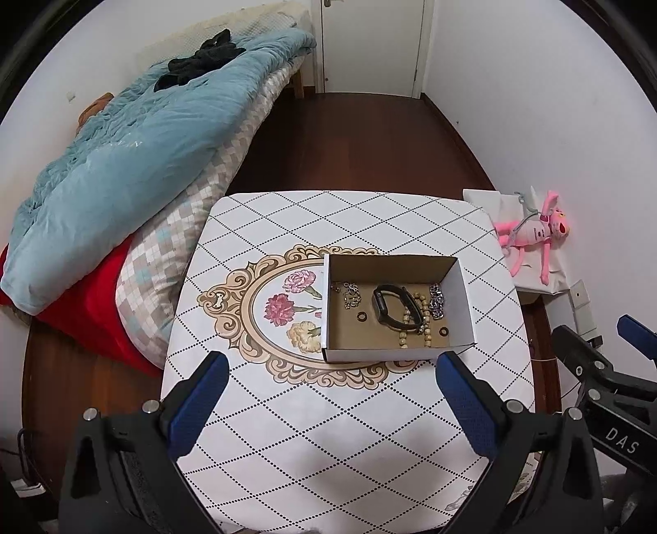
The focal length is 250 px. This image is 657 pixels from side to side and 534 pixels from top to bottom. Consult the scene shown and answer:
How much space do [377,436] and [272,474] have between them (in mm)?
141

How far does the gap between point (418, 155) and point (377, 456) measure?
4.751 ft

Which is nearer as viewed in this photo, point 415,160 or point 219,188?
point 219,188

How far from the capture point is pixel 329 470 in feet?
0.80

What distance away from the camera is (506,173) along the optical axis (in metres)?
0.90

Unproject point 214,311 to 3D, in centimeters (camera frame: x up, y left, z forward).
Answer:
(-4.9, 17.4, 34.7)

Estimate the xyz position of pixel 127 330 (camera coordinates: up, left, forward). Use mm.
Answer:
(-91, 363, 334)

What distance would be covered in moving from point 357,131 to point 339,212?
126.4 centimetres

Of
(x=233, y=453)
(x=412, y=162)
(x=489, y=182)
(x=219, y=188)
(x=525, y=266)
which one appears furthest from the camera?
(x=412, y=162)

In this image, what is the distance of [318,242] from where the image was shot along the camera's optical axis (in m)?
0.41

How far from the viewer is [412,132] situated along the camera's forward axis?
1.41 m

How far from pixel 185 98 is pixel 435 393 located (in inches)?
32.18

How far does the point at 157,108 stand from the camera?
0.68m

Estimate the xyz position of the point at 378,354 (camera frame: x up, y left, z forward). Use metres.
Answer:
(-0.085, -0.054, 0.273)

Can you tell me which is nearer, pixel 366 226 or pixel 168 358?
pixel 168 358

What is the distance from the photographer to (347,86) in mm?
1707

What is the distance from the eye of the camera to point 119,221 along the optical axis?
0.32 m

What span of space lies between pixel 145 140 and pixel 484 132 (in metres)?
1.46

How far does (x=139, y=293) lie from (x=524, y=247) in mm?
1102

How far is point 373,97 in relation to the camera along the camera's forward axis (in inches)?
68.12

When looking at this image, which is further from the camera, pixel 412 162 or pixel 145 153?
pixel 412 162

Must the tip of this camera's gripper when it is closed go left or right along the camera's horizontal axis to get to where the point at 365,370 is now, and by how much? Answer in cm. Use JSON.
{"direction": "right", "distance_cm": 4.5}

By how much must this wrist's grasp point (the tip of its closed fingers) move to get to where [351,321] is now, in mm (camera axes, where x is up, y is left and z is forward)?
(-22, -29, 208)

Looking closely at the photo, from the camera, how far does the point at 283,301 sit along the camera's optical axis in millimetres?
355

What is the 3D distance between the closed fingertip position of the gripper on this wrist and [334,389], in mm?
195

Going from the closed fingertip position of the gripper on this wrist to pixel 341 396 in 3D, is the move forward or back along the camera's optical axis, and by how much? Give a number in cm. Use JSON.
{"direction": "forward", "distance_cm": 16.1}

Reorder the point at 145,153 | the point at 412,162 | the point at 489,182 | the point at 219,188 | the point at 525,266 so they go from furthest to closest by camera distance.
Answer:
the point at 412,162
the point at 489,182
the point at 525,266
the point at 219,188
the point at 145,153
